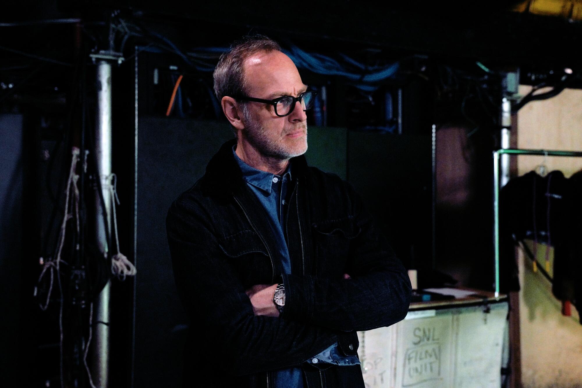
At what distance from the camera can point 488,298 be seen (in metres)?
3.19

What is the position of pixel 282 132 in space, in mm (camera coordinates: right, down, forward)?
(-23, -168, 1456)

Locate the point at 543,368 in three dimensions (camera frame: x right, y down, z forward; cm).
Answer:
(199, 137, 422)

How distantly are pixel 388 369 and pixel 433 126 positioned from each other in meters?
1.81

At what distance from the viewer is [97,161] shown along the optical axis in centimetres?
279

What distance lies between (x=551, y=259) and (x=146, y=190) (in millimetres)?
3225

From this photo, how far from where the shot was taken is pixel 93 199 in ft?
9.28

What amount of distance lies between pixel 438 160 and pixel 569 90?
118cm

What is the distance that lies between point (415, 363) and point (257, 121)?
2046 mm

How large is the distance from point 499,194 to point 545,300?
104 cm

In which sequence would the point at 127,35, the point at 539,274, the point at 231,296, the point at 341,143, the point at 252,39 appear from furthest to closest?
the point at 539,274 → the point at 341,143 → the point at 127,35 → the point at 252,39 → the point at 231,296

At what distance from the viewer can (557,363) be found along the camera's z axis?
4.28 m

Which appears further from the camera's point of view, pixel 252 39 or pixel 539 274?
pixel 539 274

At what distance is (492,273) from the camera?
13.4 ft

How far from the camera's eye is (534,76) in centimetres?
416

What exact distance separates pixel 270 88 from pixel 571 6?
356 centimetres

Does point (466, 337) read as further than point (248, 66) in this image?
Yes

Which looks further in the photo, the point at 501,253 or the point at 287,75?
the point at 501,253

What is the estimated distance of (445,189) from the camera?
14.5ft

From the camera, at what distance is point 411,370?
2.97 m

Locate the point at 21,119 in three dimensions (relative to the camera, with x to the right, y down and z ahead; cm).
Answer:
(-160, -44, 317)

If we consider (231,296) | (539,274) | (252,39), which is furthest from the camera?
(539,274)

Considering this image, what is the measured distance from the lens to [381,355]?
2.87 m
